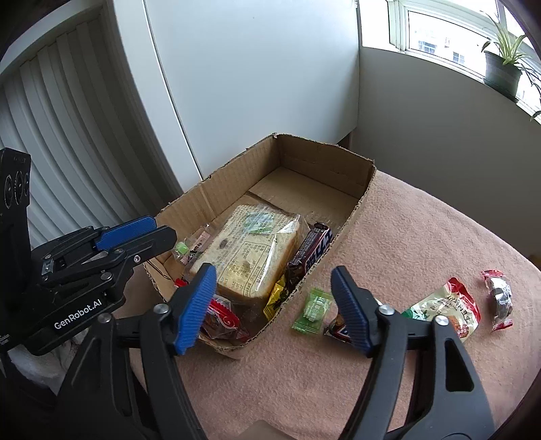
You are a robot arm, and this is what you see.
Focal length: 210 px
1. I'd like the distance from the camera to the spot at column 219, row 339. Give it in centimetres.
12.8 cm.
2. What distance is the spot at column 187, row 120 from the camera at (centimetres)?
24.7 cm.
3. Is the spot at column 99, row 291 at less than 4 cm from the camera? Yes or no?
No.
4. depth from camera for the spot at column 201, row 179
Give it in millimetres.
305 mm.
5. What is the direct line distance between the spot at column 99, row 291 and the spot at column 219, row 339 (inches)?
3.6 in.
